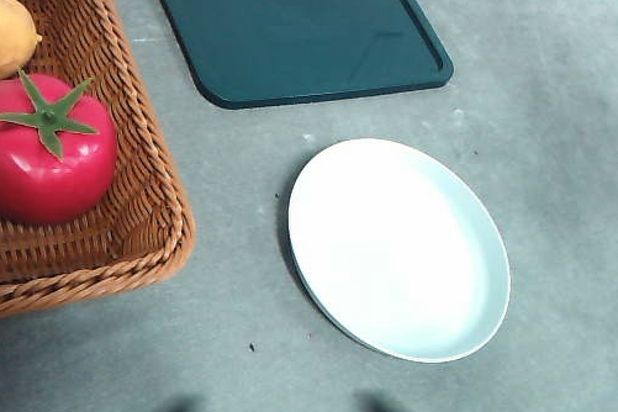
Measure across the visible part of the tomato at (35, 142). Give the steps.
True size ≈ 7.9 cm
Opposite edges: (23, 221), (47, 75)
Size in the image = √((47 − 23)² + (221 − 75)²) = 148 px
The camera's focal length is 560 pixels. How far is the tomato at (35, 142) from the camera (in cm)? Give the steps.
Distance from the camera = focal length × true size / size in the image = 560 × 7.9 / 148 = 29.9 cm
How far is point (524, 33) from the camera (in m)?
0.645
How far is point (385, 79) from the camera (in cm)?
51.4
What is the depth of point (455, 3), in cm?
62.0
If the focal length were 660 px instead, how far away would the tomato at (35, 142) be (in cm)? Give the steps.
Distance from the camera = focal length × true size / size in the image = 660 × 7.9 / 148 = 35.2 cm
